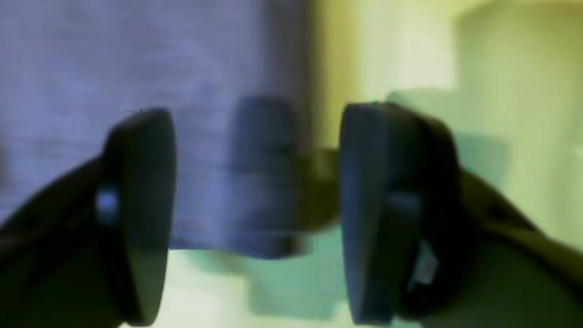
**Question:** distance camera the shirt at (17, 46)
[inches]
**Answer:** around 7.1 inches

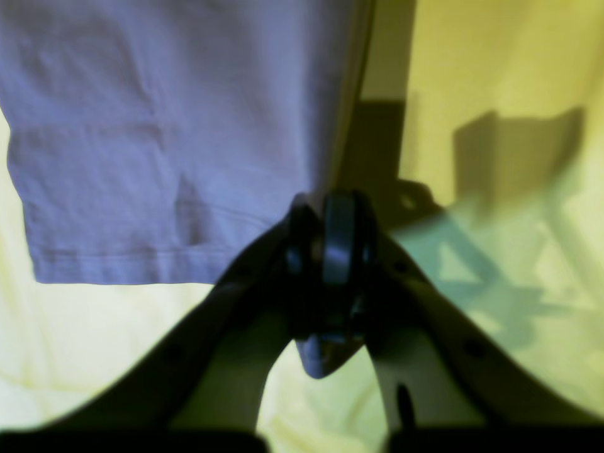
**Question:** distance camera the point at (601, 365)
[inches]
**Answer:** around 5.5 inches

